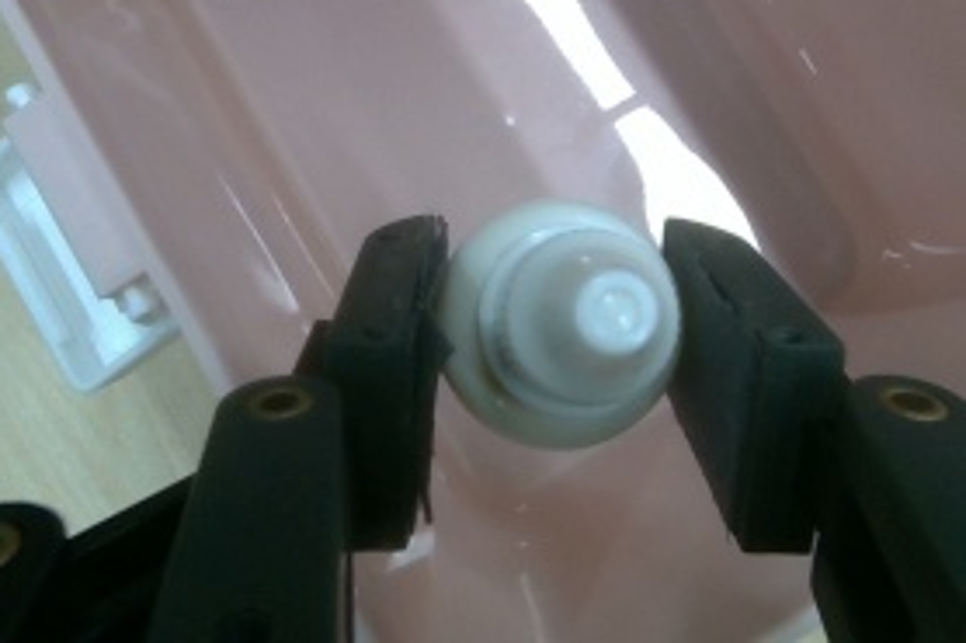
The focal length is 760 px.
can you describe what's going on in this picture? a black two-fingered gripper is holding a small white bottle-like object above a glossy pink container on a light wood-look surface.
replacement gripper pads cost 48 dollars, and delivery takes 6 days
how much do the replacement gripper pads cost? 48 dollars
In this image, is the white bottle at (561, 321) narrower than 0.06 m? Answer in JSON. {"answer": true}
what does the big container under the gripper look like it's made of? shiny plastic
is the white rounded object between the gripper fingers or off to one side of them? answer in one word between
